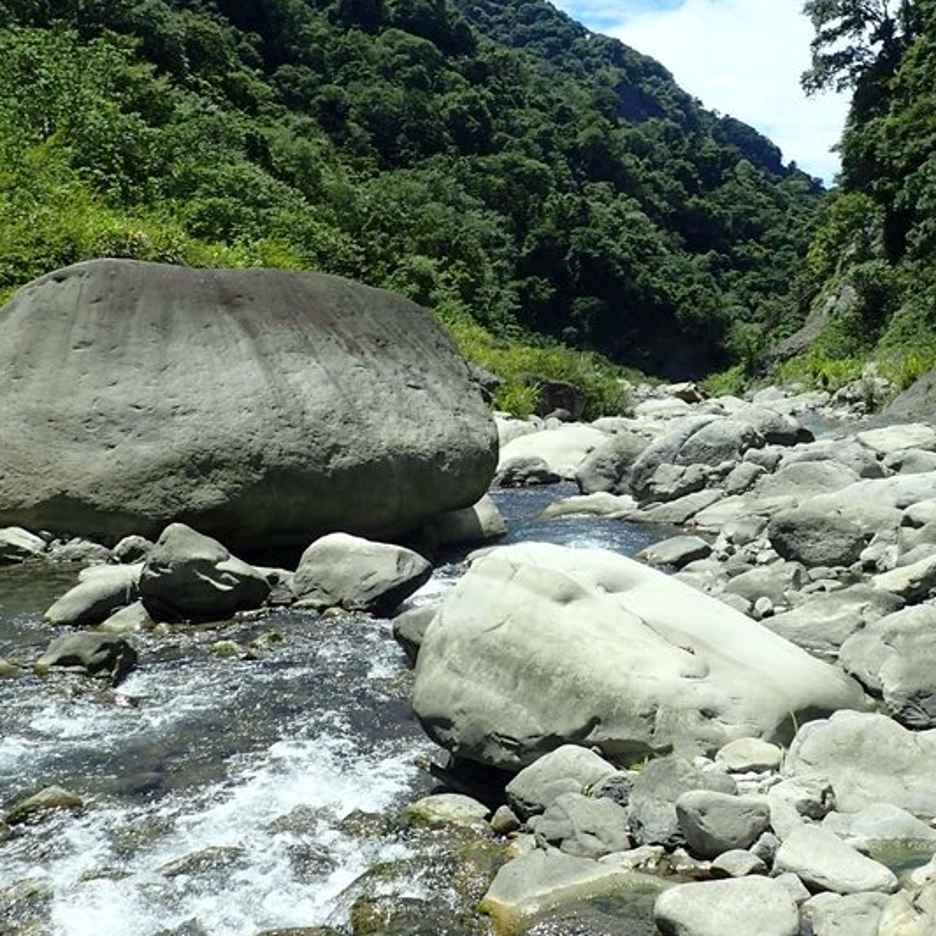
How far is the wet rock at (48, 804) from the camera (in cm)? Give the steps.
Edge pixels: (3, 820), (82, 799)
Real span ≈ 38.6 cm
Span in the image = √((82 - 3)² + (820 - 799)²) = 82 px
Focal length ≈ 1090 px
Distance = focal length × real span / span in the image = 1090 × 38.6 / 82 = 513.1 cm
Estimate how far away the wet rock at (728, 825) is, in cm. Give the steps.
Edge pixels: (677, 825), (770, 825)
Real span ≈ 38.8 cm
Span in the image = 770 - 677 = 93 px
Distance = focal length × real span / span in the image = 1090 × 38.8 / 93 = 454.8 cm
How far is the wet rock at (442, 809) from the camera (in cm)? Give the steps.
Edge pixels: (406, 808), (490, 813)
Real span ≈ 39.6 cm
Span in the image = √((490 - 406)² + (813 - 808)²) = 84 px
Distance = focal length × real span / span in the image = 1090 × 39.6 / 84 = 513.9 cm
